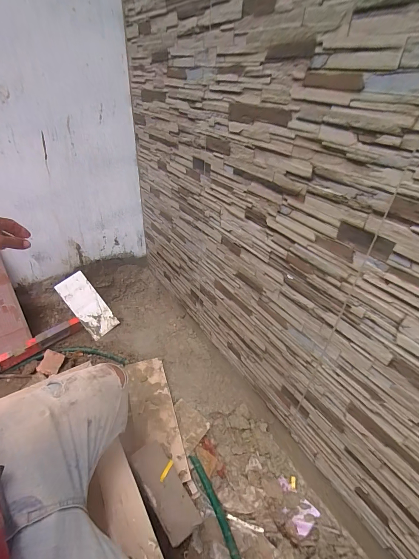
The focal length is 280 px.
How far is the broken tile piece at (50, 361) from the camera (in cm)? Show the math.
Endpoints: (59, 352), (46, 376)
Actual span ~ 9.4 cm
Span in pixels = sqrt((59 - 46)**2 + (376 - 352)**2) = 27 px
Distance from the camera = focal length * actual span / span in pixels = 280 * 9.4 / 27 = 97.5 cm
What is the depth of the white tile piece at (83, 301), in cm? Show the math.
Endpoints: (66, 278), (108, 332)
Actual span ~ 25.7 cm
Span in pixels = sqrt((108 - 66)**2 + (332 - 278)**2) = 68 px
Distance from the camera = focal length * actual span / span in pixels = 280 * 25.7 / 68 = 105.8 cm
